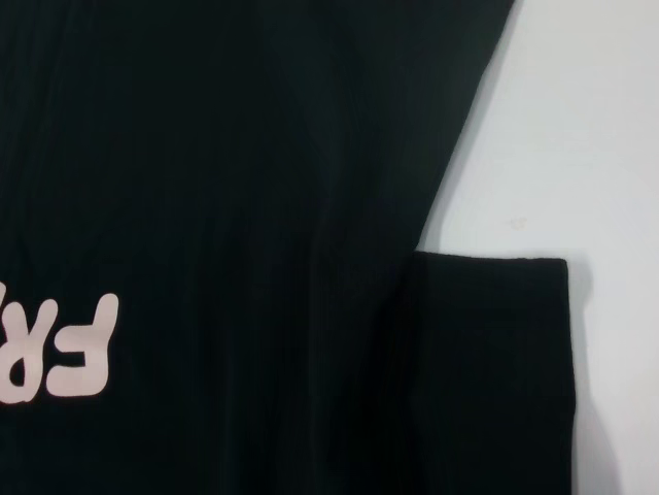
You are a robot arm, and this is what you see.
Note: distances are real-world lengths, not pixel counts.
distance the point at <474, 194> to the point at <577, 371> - 7.5 centimeters
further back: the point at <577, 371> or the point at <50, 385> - the point at <50, 385>
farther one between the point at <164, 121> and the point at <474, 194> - the point at <164, 121>
